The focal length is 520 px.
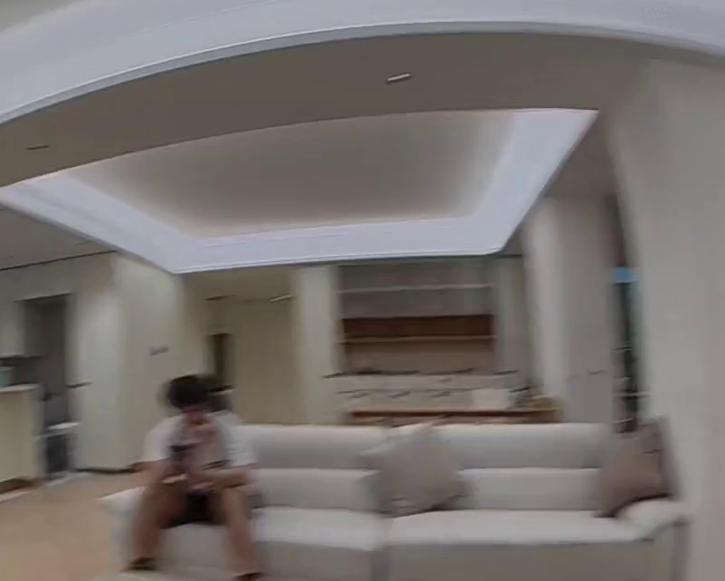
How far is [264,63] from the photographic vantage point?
2.101 m

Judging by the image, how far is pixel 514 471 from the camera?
248.3 centimetres

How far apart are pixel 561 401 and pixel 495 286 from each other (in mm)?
2196

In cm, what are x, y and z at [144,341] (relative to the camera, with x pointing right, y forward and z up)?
(-235.7, 525.4, -51.9)

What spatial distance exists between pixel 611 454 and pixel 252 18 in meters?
2.534

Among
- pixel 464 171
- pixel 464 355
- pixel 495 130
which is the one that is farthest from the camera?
pixel 464 355

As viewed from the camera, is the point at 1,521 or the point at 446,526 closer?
the point at 446,526

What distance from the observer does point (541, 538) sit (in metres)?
1.915

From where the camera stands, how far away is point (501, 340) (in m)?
5.850

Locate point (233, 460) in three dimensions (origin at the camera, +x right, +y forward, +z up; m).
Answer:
(-0.567, 2.164, -0.758)

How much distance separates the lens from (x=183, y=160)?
372.1cm

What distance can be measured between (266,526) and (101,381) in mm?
3401

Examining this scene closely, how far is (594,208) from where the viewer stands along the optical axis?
3988 mm

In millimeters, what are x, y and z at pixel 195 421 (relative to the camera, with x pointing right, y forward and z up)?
(-726, 2130, -572)

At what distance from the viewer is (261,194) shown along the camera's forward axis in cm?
463.9

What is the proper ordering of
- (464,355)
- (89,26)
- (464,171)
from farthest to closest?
(464,355)
(464,171)
(89,26)

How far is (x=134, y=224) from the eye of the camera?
15.975 feet

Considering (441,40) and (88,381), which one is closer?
(441,40)

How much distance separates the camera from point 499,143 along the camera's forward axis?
3.805m

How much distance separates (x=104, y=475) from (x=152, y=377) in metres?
1.250

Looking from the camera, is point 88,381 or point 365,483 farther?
point 88,381

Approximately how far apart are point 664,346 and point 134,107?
2727 millimetres

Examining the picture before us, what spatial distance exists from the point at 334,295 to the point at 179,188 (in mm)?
2485
